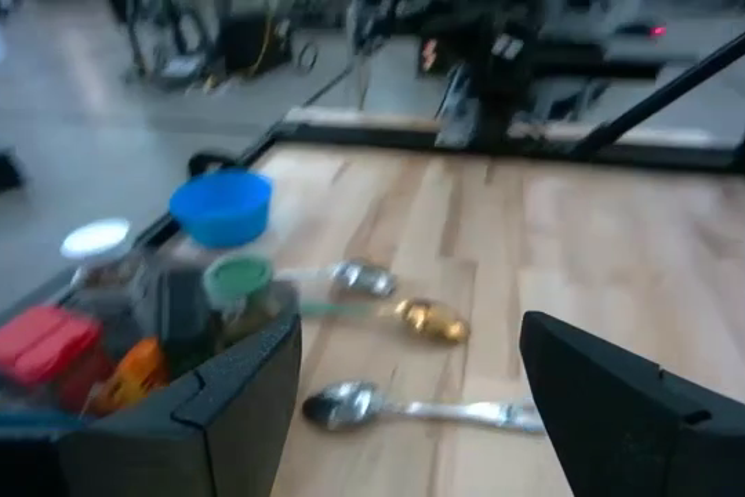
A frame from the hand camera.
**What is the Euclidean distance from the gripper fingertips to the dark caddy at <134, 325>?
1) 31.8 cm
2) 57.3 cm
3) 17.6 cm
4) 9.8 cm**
1

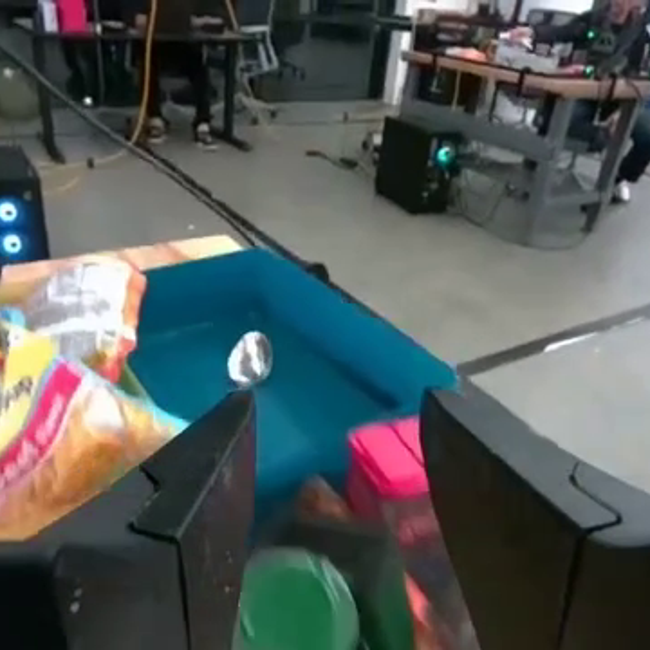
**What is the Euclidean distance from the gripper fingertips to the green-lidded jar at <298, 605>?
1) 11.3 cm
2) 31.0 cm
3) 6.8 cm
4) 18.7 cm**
1

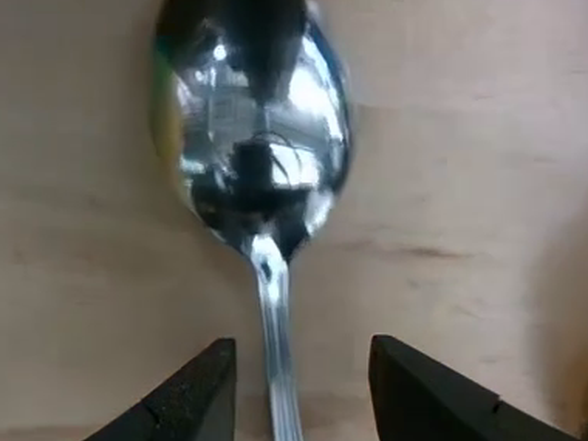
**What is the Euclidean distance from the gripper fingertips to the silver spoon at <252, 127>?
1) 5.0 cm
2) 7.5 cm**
1

